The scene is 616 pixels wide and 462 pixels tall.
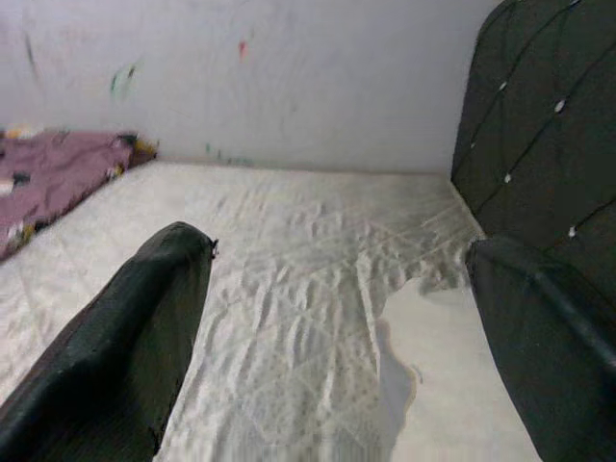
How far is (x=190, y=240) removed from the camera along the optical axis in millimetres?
87

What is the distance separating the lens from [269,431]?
524 mm

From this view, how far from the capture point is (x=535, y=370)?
0.247 feet

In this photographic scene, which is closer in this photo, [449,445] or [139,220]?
[449,445]

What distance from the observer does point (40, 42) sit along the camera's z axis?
50.49 inches

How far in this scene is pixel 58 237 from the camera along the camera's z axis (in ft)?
3.102

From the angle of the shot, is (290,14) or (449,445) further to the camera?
(290,14)

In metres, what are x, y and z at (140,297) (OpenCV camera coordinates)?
(-0.028, 0.012, 0.065)

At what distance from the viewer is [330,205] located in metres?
1.110

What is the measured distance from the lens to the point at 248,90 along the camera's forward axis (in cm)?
127.2

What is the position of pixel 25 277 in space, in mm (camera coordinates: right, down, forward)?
(-581, 101, 805)

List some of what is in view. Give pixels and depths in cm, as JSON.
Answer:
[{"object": "pillow", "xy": [453, 366], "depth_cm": 43.6}]

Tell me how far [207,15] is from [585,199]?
1.115m

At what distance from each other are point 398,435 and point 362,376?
187 millimetres

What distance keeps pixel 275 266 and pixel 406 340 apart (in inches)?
15.39

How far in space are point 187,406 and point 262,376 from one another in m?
0.114

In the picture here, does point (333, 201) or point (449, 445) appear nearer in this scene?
point (449, 445)

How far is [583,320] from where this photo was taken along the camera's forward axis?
0.064 meters
